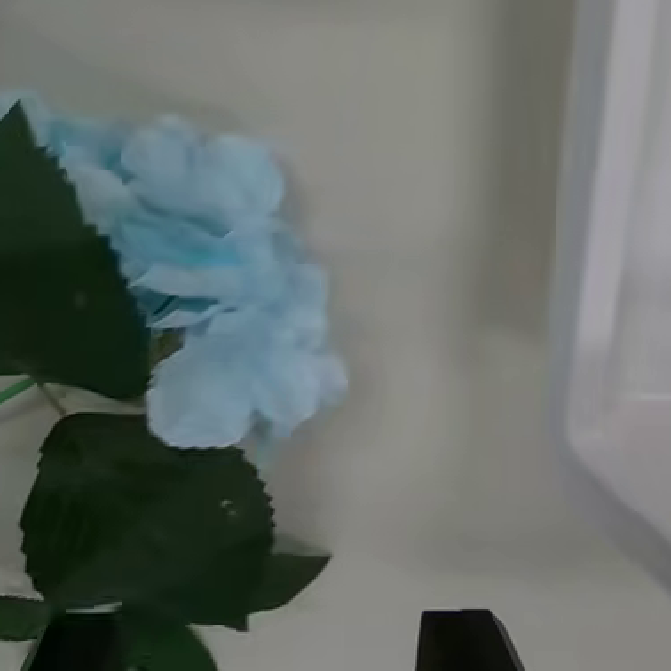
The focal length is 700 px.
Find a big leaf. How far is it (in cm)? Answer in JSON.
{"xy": [100, 506], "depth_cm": 23.7}
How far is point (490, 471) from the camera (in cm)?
28.1
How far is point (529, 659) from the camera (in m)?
0.308
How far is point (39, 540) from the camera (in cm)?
23.8
